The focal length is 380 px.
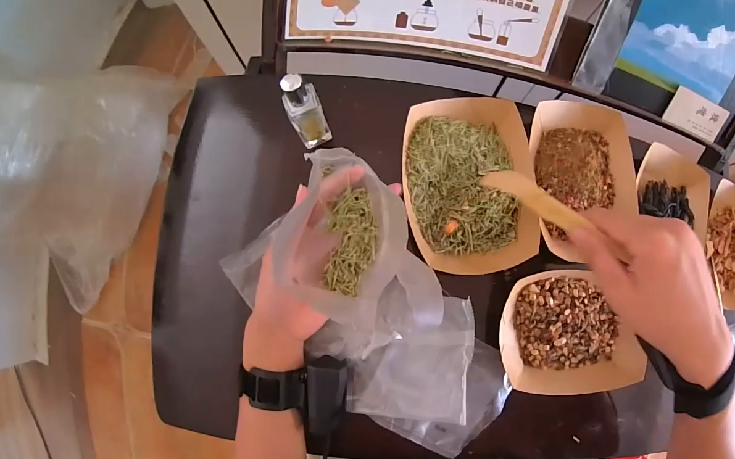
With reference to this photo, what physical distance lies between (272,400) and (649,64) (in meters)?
0.533

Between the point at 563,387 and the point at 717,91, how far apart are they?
43.3cm

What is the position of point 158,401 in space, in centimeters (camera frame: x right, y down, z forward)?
(-163.1, 112.0, 229.5)

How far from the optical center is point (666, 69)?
32.0cm

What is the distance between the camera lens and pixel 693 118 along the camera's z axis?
34.4 centimetres

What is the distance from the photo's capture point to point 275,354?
12.11 inches

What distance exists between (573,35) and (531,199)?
231mm

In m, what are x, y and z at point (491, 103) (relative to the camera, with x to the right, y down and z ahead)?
(0.116, -0.129, 0.351)

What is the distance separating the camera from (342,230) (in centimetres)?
30.1

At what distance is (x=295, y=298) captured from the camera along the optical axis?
285mm

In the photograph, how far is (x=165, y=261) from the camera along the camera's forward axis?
7.551ft

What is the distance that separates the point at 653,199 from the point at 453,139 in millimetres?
239

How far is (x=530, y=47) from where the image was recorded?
1.195 feet

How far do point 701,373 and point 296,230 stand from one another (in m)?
0.297

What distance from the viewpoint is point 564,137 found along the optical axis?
1.175 feet

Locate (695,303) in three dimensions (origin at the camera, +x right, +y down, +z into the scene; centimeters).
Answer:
(19.4, 3.7, 16.2)

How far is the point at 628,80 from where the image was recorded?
34.6 cm

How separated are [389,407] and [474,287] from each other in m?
0.154
